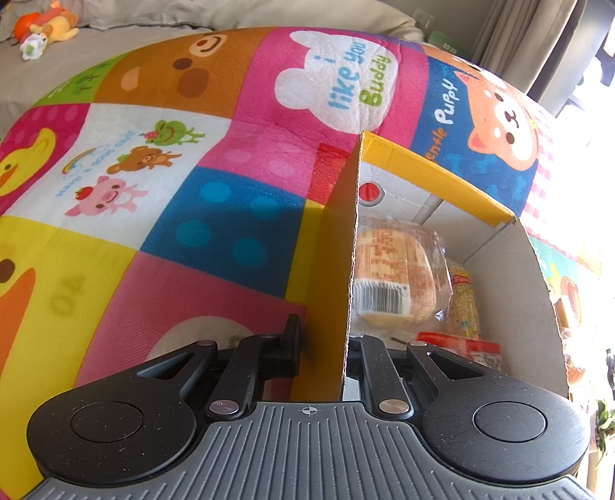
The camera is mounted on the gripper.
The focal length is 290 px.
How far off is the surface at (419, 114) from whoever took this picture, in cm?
28.9 centimetres
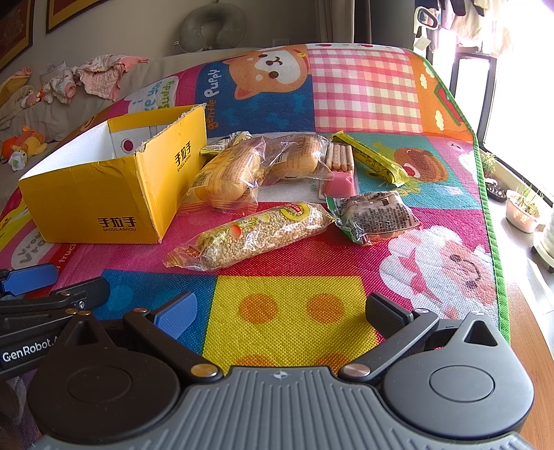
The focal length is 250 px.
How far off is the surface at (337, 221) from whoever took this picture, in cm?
20.5 centimetres
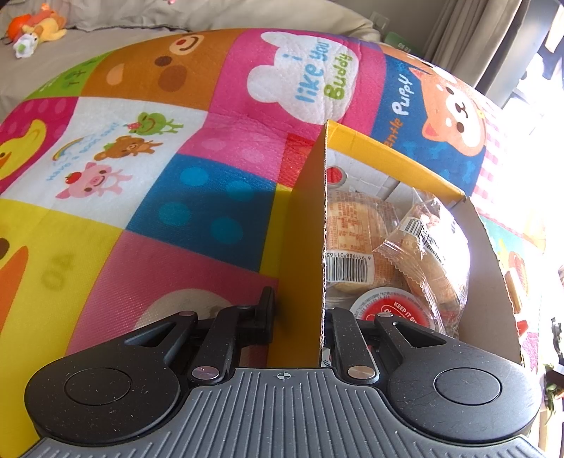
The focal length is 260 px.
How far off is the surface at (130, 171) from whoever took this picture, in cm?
20.2 centimetres
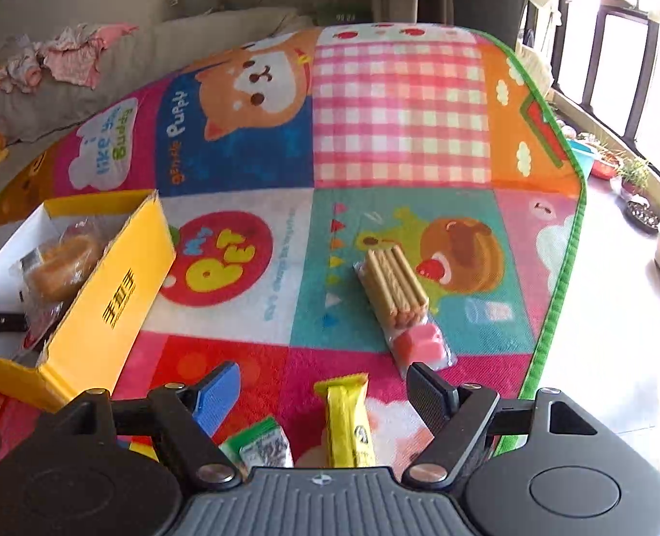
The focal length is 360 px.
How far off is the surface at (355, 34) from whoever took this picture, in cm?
39.4 centimetres
